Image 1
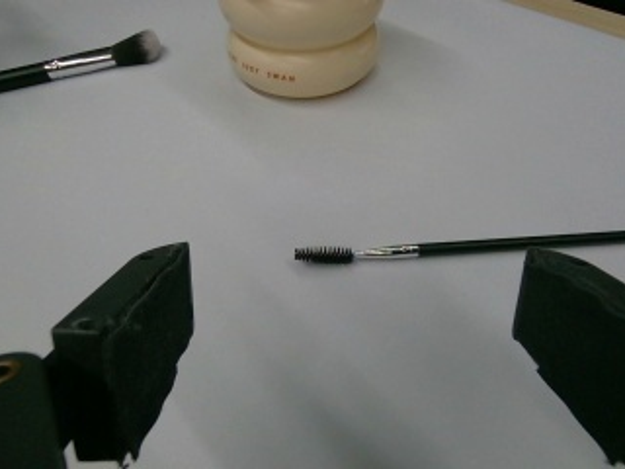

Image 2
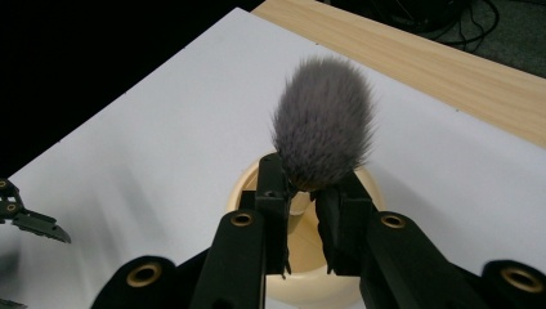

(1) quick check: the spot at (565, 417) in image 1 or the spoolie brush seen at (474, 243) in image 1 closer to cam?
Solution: the spot at (565, 417) in image 1
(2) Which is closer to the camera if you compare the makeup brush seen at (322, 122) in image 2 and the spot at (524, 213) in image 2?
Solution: the makeup brush seen at (322, 122) in image 2
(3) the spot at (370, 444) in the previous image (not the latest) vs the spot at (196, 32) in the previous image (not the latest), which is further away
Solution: the spot at (196, 32) in the previous image (not the latest)
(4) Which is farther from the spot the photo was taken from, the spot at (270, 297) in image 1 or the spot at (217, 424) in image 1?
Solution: the spot at (270, 297) in image 1
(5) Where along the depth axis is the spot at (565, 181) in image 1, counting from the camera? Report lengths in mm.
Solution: 224 mm
